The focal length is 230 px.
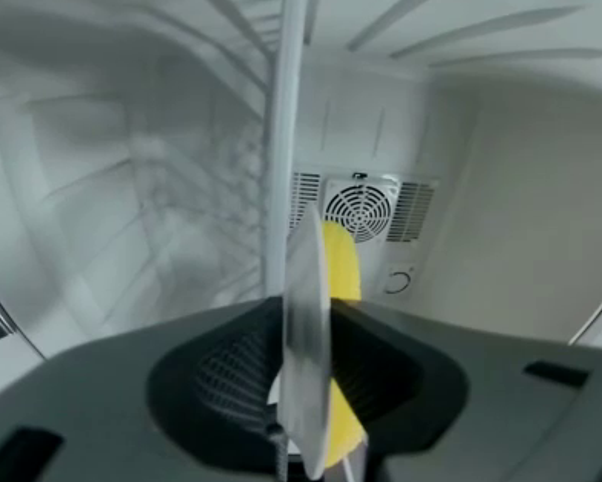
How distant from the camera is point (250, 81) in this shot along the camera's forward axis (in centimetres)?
18.4

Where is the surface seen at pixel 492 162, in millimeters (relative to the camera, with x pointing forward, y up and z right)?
(193, 74, 208)

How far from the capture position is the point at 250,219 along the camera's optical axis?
278 mm

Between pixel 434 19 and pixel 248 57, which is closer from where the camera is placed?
pixel 434 19

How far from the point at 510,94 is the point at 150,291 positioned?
0.45m

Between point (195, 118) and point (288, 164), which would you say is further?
point (195, 118)

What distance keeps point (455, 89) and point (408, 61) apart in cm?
7.8

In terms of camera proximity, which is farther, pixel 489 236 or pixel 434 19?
pixel 489 236

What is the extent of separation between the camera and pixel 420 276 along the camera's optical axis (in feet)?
1.10

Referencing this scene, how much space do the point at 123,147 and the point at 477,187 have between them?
37.8cm

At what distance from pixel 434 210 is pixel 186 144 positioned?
1.020 ft

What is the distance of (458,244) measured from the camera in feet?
0.85

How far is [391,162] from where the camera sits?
236 mm

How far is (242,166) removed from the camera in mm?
237

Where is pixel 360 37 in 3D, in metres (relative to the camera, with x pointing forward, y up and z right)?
(0.111, 0.133, 0.040)

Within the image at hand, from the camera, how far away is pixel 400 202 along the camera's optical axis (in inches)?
10.44

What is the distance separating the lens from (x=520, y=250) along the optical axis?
0.563ft
